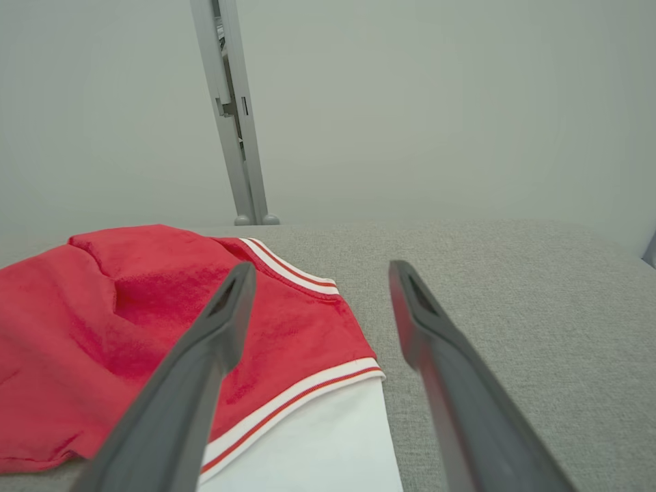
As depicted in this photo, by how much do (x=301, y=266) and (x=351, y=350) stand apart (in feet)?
0.435

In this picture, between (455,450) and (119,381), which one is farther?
(119,381)

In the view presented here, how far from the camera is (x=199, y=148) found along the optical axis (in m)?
0.714

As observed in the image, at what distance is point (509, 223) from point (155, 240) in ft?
1.377

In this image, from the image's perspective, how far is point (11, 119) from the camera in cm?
68.2

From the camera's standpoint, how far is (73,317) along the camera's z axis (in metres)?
0.243

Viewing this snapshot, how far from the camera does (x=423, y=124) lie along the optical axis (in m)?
0.680

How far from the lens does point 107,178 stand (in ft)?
2.464

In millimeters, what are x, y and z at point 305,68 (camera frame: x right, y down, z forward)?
(-43, -334, 631)

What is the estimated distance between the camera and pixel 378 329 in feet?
0.925

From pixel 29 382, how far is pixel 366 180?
2.110 feet

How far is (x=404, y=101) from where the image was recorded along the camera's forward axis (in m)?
0.658

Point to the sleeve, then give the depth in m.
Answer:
(308, 333), 0.264 m

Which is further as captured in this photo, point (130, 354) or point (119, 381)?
point (130, 354)

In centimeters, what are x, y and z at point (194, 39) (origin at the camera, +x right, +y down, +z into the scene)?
(-24.9, -38.5, 60.9)

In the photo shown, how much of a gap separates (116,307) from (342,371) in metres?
0.181

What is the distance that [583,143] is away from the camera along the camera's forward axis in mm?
694
